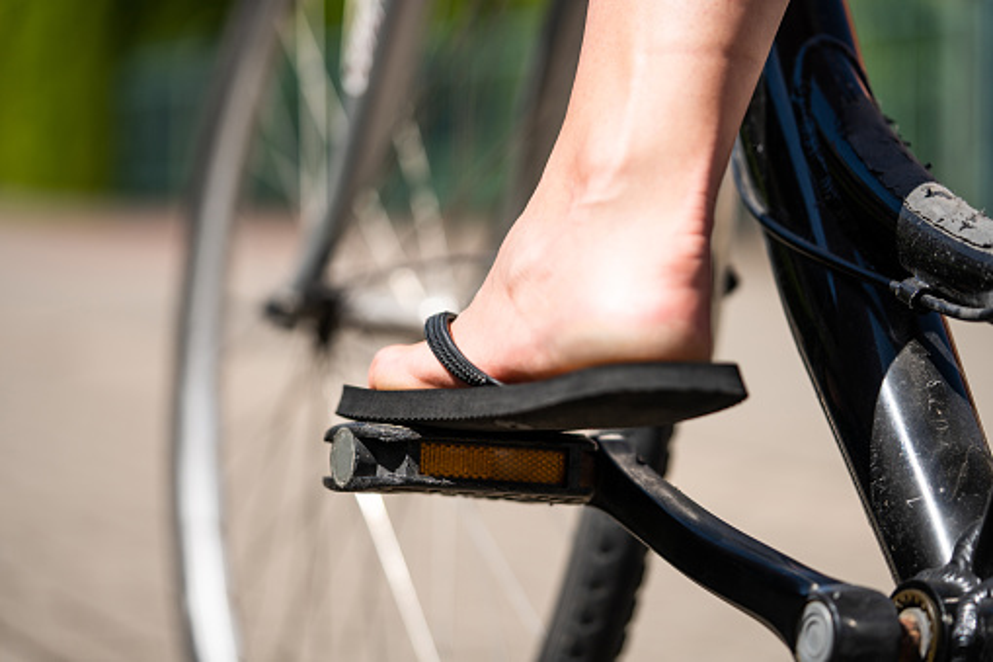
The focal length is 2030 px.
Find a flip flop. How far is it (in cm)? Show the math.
Location: (553, 395)
Edge pixels: (342, 399), (744, 391)
Apparent size = √((744 − 342)² + (399 − 391)²) = 402 px
Actual size ≈ 19.6 cm
Depth = focal length × actual size / apparent size = 2030 × 19.6 / 402 = 99.0 cm
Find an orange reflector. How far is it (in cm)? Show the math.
Location: (492, 463)
Edge pixels: (422, 457), (564, 467)
Apparent size = √((564 − 422)² + (467 − 457)²) = 142 px
Actual size ≈ 7.7 cm
Depth = focal length × actual size / apparent size = 2030 × 7.7 / 142 = 110.1 cm
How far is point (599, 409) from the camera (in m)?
0.99
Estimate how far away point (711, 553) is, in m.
1.05
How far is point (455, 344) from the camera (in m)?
1.09
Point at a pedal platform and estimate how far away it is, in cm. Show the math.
Location: (461, 463)
Edge pixels: (332, 455), (592, 469)
Apparent size = √((592 − 332)² + (469 − 455)²) = 260 px
Actual size ≈ 14.0 cm
Depth = focal length × actual size / apparent size = 2030 × 14.0 / 260 = 109.3 cm
